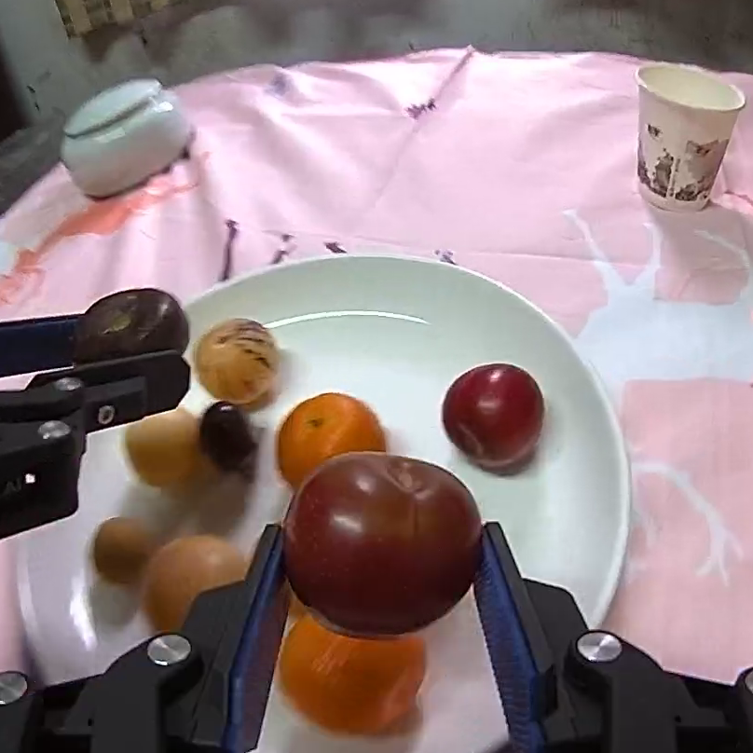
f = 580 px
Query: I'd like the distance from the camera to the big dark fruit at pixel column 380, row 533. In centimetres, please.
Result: That's 10 centimetres.
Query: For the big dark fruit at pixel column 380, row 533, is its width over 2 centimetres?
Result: yes
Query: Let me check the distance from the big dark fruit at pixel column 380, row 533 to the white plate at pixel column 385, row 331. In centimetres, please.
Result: Close to 19 centimetres.
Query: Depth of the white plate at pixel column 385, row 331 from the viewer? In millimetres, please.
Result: Maybe 281 millimetres.
